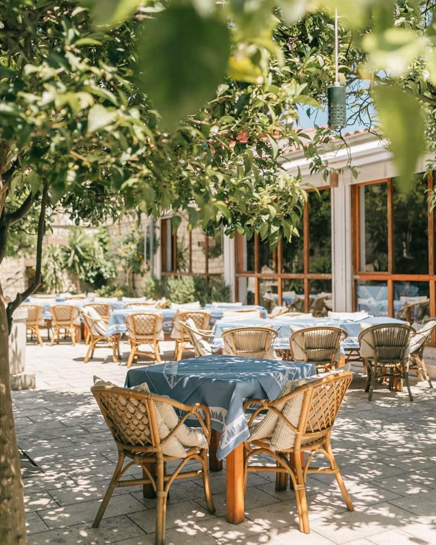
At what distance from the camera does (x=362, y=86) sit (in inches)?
198

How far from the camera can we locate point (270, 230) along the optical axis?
9.11 ft

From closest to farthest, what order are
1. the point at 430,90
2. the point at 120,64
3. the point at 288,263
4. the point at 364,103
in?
1. the point at 120,64
2. the point at 430,90
3. the point at 364,103
4. the point at 288,263

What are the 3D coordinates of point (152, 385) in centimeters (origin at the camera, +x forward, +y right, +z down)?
(429, -45, 78)

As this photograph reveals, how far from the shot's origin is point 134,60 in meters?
1.94

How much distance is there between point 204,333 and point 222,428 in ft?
18.7

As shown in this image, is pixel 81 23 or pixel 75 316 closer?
pixel 81 23

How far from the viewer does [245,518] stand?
146 inches

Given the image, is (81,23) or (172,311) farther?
(172,311)

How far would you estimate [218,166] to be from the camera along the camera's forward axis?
2.99m

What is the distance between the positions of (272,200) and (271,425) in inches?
59.0

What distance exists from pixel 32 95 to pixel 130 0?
4.21ft

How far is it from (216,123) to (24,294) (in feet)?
4.74

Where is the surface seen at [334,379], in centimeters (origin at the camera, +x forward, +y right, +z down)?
(371, 70, 64)

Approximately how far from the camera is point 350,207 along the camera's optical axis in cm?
1070

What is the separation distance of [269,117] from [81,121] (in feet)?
3.87

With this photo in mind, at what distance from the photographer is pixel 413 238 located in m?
9.62

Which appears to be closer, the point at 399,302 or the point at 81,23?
the point at 81,23

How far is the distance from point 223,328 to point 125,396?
508 cm

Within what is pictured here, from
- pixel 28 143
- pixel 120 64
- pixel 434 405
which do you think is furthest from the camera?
pixel 434 405

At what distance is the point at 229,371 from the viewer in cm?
430

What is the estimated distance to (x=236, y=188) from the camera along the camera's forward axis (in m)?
2.46

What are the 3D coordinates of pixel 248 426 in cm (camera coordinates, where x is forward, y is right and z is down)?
(389, 19, 96)
